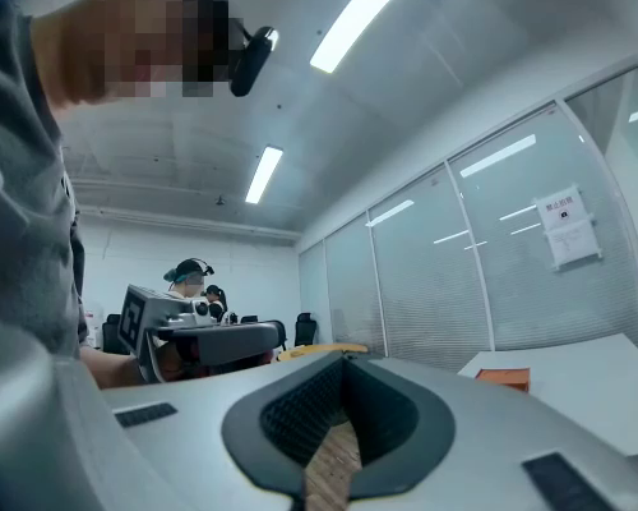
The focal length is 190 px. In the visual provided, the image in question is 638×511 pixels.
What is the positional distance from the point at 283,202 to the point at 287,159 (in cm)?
109.5

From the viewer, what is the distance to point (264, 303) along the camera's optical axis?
3670mm

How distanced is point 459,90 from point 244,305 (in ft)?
14.452

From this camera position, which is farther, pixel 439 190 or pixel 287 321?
pixel 287 321

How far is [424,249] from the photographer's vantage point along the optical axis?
160.5 cm

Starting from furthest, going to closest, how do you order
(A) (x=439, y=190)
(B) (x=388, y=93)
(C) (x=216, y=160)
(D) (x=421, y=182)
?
1. (C) (x=216, y=160)
2. (B) (x=388, y=93)
3. (D) (x=421, y=182)
4. (A) (x=439, y=190)

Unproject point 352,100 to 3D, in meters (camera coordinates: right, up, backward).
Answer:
(0.374, 1.944, -1.976)

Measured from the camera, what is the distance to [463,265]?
1.267 metres

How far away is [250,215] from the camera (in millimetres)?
3993

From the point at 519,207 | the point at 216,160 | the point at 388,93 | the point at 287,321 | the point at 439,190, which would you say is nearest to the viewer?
the point at 519,207

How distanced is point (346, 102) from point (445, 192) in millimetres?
1699

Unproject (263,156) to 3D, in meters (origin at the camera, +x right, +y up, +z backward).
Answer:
(-0.628, 1.077, -1.955)

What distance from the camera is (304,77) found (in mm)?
1776

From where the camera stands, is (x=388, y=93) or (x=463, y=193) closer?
(x=463, y=193)

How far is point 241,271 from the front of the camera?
3717 millimetres

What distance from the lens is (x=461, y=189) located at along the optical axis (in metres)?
1.293

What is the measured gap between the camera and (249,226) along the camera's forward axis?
359.1 centimetres

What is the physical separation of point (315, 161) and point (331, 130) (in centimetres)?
63.8

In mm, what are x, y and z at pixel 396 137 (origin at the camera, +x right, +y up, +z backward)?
(875, 1393, -1911)

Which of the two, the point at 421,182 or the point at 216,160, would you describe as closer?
the point at 421,182

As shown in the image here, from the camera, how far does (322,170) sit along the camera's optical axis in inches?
124.85

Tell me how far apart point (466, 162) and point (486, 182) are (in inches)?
10.42

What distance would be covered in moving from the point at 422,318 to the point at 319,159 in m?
2.740
